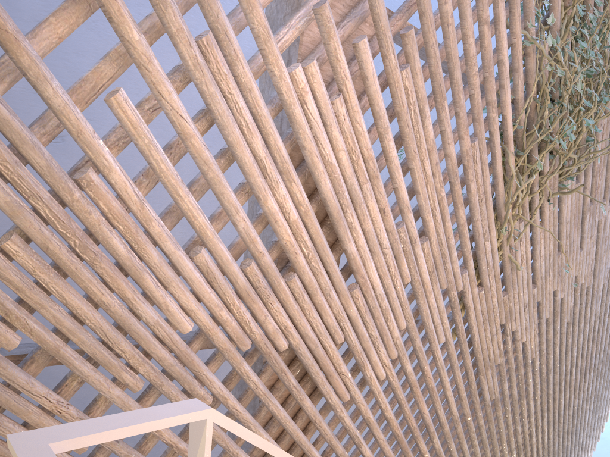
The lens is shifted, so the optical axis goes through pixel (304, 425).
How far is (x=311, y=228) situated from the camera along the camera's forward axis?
1.15m

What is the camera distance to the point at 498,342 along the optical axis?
2.22m

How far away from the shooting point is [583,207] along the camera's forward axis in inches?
92.9

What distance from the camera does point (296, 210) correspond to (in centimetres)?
110

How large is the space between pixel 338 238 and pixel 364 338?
12.5 inches

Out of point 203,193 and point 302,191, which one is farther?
point 302,191

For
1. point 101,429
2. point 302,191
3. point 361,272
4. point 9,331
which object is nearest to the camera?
point 101,429

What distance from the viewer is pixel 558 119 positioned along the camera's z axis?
1.64m

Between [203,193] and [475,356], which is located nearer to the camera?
[203,193]

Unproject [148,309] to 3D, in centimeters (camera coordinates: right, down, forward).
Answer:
(-30, -22, 93)

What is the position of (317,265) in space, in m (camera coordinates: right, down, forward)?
(0.03, -0.39, 1.20)

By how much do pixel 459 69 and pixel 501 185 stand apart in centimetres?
49

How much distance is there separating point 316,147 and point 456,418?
1423 mm

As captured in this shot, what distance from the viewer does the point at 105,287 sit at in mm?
861

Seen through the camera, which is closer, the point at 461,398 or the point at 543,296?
the point at 461,398

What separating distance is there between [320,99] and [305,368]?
619 mm

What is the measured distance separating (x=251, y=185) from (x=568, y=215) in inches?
72.6

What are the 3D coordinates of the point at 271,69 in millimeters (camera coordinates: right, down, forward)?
(-63, -678, 933)

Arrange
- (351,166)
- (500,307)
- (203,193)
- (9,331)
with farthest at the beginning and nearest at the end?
(500,307) → (351,166) → (203,193) → (9,331)

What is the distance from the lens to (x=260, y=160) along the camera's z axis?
986mm

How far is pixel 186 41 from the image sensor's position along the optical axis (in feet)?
2.61

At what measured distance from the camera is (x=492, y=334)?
214cm

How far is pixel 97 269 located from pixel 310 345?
1.97 ft
